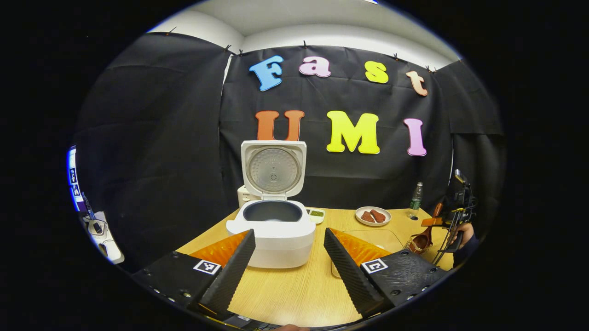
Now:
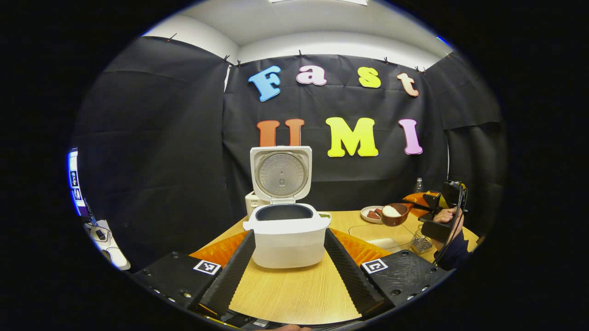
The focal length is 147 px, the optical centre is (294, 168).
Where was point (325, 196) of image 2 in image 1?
[321, 192]
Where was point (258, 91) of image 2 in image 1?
[259, 80]
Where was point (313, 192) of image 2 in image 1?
[308, 188]
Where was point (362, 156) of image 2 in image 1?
[363, 153]
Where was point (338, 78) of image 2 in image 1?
[344, 71]
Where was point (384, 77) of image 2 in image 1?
[392, 73]
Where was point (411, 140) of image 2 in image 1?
[415, 141]
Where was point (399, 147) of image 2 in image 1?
[402, 147]
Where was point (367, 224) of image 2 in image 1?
[360, 226]
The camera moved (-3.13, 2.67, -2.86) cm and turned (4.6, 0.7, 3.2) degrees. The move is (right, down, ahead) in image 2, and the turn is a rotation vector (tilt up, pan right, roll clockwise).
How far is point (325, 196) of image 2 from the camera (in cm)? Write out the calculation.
Same point in image 1: (321, 192)
Lens distortion: small
With the camera's turn undone = (321, 192) rotated by (-4.6, -0.7, -3.2) degrees = (321, 203)
Disparity in y = 203 - 196 = 7 px, too small to triangulate
Estimated depth ~ 90.1 cm
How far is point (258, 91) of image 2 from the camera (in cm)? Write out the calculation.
Same point in image 1: (259, 80)
Lens distortion: too large to triangulate
Estimated depth ~ 93.7 cm
